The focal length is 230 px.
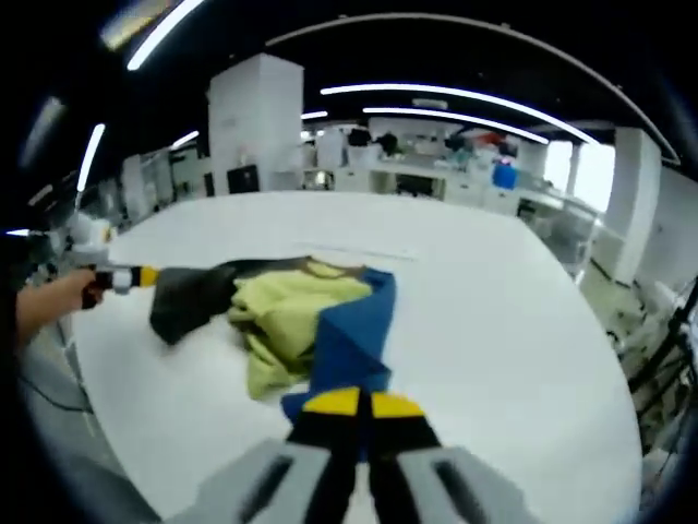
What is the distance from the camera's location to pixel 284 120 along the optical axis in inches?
94.67

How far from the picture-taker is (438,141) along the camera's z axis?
5289mm

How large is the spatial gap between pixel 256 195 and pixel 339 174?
4.429 ft

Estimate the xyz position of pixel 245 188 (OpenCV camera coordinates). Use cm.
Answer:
(-133.8, -111.3, 230.4)

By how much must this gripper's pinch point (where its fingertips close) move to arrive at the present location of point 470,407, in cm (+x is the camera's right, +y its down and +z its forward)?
(11.0, 8.1, 7.2)

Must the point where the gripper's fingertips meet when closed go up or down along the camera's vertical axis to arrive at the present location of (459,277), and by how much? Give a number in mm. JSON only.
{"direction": "up", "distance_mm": 64}

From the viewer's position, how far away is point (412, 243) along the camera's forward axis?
54.8 cm

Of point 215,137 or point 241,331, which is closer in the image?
point 241,331

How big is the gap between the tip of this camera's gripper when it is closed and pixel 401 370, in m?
0.137

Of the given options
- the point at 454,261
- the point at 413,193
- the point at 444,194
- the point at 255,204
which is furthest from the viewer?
the point at 413,193

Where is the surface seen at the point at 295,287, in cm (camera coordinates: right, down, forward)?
(-10.9, 0.9, 37.9)

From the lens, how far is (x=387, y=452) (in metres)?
0.060

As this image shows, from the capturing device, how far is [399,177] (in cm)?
301.0

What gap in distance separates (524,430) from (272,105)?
3.354 meters

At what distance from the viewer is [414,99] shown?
4576 millimetres

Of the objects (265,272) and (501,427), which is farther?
(265,272)

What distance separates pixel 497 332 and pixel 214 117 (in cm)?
363.4

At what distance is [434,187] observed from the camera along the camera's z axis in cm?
293.5

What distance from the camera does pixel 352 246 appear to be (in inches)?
20.95

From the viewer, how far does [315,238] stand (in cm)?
57.6

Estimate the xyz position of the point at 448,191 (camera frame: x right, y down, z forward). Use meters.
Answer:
(0.905, -0.915, 2.052)

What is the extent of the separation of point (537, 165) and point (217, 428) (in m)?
8.061

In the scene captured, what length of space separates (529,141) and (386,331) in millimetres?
7906

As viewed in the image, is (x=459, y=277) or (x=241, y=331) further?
(x=459, y=277)

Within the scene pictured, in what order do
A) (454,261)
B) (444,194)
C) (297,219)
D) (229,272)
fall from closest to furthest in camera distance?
(229,272) < (454,261) < (297,219) < (444,194)

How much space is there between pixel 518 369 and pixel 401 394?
16.5 cm

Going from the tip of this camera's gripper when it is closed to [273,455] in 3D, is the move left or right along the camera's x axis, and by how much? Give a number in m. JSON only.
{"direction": "left", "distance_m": 0.038}
